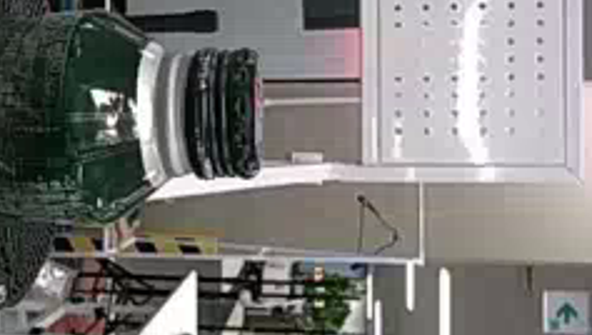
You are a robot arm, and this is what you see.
Range to the surface at (296,246)?
~220 cm
what depth is the surface at (423,121) at
~50 cm
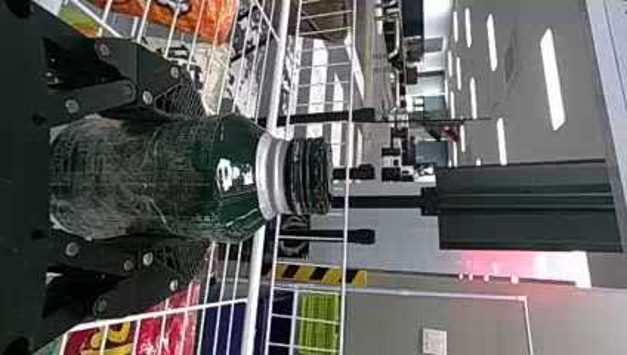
Range to the surface at (212,58)?
~44 cm
what depth is the surface at (584,324) at
~156 cm
